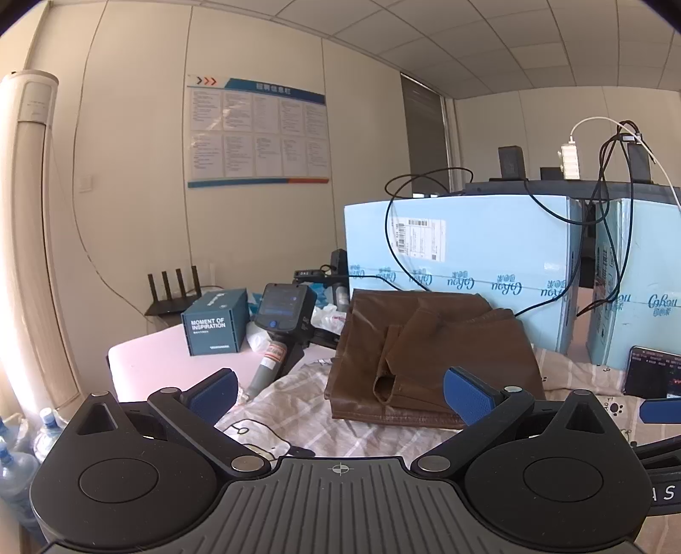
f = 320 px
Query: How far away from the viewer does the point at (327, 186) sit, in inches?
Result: Around 91.7 in.
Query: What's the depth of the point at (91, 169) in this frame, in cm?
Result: It's about 116.6 cm away.
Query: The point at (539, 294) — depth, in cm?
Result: Around 40.4 cm.
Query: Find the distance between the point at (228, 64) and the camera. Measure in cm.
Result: 160.5 cm from the camera.
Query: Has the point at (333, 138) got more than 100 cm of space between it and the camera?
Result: yes
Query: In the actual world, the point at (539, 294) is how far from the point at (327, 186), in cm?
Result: It comes to 213.0 cm.
